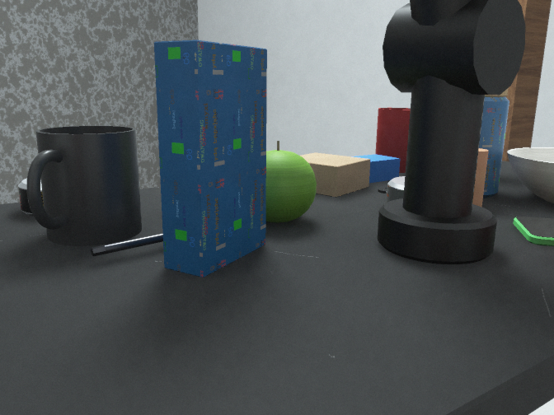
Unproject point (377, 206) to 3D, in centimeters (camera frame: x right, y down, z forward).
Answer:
(12.1, -0.2, 59.5)

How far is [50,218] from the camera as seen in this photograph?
1.347 feet

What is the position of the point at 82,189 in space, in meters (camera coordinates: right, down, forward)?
(-0.170, -0.015, 0.425)

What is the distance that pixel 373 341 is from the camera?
0.927 ft

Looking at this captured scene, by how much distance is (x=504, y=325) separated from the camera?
30.3cm

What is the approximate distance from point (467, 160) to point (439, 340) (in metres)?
0.177

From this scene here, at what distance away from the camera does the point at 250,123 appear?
0.398m

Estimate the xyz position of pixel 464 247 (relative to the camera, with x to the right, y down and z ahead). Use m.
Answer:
(0.152, 0.032, 0.398)

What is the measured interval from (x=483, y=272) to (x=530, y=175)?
27.2cm

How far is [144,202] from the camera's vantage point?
1.968 feet

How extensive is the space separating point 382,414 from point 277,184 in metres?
0.287

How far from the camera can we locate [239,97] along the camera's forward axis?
37.9 centimetres

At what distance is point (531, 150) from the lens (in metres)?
0.697

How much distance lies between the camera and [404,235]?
0.411 m

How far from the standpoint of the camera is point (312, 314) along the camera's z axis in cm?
31.5
